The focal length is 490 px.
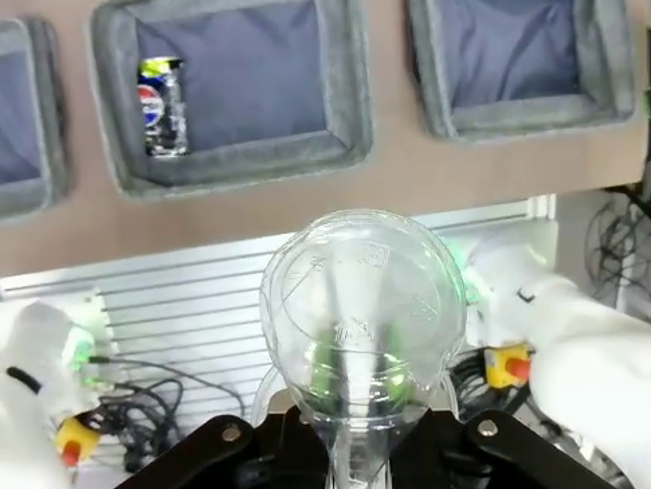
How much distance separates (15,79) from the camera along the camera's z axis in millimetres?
478

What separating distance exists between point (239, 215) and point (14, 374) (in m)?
0.396

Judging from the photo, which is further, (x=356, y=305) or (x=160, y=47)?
(x=160, y=47)

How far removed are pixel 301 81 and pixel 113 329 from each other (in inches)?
20.73

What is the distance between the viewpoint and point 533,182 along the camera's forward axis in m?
0.650

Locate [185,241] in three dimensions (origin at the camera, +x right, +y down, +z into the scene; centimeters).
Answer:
(-17.6, -0.4, 59.7)

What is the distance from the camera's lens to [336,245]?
0.390ft

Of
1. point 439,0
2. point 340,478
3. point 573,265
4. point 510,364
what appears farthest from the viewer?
point 573,265

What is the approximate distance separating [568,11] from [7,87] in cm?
73.8

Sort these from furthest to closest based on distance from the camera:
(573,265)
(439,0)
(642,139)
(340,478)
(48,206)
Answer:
(573,265), (642,139), (439,0), (48,206), (340,478)

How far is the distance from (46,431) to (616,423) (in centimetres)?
69.6

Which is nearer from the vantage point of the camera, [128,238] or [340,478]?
[340,478]

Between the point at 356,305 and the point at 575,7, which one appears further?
the point at 575,7

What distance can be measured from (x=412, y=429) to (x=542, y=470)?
32 mm

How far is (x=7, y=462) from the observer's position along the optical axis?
1.398 feet

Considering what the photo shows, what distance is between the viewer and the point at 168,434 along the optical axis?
2.811 feet

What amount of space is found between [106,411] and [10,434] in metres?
0.350

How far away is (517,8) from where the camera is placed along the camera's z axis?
550mm

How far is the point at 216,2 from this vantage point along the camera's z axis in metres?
0.489

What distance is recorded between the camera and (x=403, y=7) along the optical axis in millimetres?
536

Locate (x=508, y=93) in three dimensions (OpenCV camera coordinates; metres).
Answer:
(0.241, -0.199, 0.591)

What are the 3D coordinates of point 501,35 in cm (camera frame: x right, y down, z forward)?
(22.7, -26.9, 56.0)

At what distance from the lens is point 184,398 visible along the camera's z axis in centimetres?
84.3
